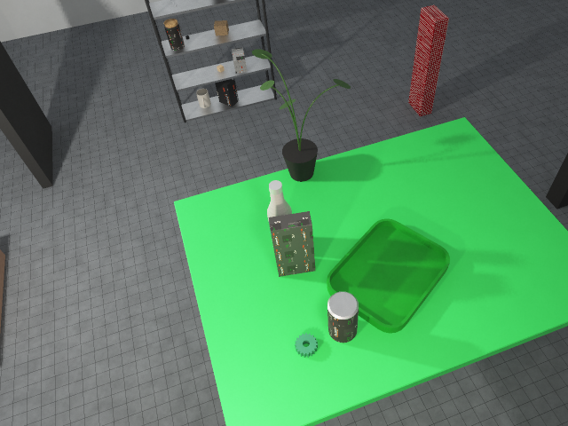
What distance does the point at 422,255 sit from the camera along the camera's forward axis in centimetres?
119.4

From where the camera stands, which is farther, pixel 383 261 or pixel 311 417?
pixel 383 261

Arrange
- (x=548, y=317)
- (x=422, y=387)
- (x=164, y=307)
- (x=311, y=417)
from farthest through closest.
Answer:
(x=164, y=307), (x=422, y=387), (x=548, y=317), (x=311, y=417)

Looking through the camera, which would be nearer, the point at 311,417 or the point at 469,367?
the point at 311,417

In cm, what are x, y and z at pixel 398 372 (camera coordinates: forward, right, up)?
(101.6, 24.6, -34.2)

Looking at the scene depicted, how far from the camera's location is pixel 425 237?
1200 mm

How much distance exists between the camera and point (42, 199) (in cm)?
254.3

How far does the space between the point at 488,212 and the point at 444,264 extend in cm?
22.0

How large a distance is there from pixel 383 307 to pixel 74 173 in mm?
2097

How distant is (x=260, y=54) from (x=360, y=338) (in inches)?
28.30

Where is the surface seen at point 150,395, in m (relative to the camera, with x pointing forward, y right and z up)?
(1.828, -0.501, -0.687)

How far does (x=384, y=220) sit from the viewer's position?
49.06 inches

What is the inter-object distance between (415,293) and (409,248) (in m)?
0.132

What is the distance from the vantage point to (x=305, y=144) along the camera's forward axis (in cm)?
136.5

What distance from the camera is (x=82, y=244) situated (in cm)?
232.6

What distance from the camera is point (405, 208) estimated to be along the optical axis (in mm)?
1300

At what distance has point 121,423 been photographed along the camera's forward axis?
1772 millimetres
